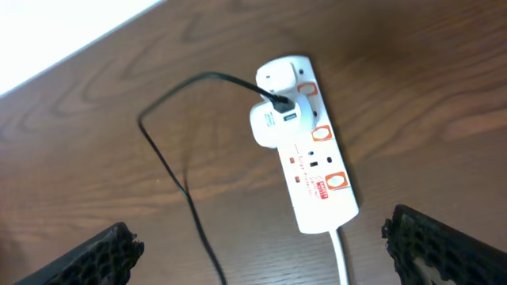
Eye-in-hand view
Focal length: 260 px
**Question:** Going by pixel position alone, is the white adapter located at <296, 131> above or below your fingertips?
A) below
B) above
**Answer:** B)

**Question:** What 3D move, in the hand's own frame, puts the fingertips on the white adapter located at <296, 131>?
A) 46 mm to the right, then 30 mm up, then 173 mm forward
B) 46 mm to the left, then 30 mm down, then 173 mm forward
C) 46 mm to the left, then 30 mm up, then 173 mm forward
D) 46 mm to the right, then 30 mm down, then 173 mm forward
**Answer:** D)

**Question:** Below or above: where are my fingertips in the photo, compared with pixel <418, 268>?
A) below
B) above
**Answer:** B)

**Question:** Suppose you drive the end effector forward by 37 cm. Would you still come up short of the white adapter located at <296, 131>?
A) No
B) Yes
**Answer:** A)

